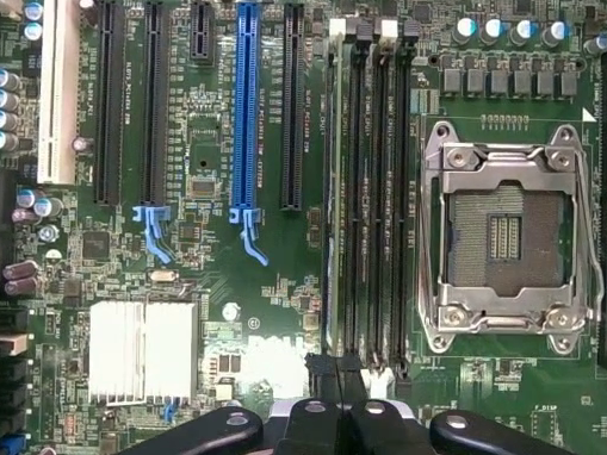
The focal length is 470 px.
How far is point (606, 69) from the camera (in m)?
0.211
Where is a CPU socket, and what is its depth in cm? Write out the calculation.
Location: (507, 261)
Edge pixels: (509, 332), (511, 144)
Size in pixels = √((511 - 509)² + (332 - 144)²) = 188 px
True size ≈ 8.3 cm
Distance from the camera = focal length · true size / size in pixels = 470 · 8.3 / 188 = 20.8 cm
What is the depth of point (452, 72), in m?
0.206
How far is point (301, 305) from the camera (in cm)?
21.0
